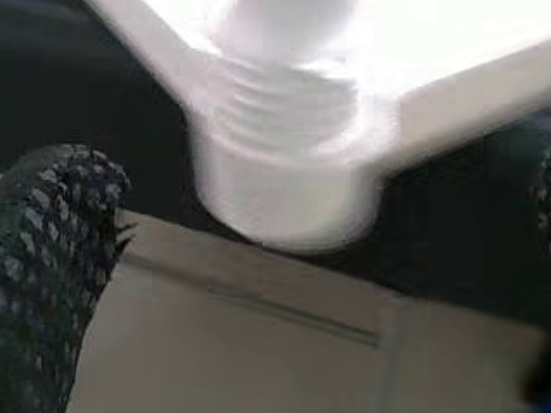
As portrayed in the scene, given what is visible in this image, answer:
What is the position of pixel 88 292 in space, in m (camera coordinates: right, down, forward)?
(-0.024, 0.011, 0.089)

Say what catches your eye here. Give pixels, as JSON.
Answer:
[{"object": "threaded corner socket", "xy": [280, 151]}]

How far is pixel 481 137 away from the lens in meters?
0.252

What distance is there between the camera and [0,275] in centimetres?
6.8

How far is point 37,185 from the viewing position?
0.268 feet

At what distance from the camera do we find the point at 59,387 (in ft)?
0.255

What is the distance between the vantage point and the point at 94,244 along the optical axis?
0.091 m

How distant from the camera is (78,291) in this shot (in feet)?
0.277

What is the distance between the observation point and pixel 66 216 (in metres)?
0.084

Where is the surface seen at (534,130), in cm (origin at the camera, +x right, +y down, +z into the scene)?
(9.4, -2.8, 25.4)

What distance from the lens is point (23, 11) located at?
0.324 meters
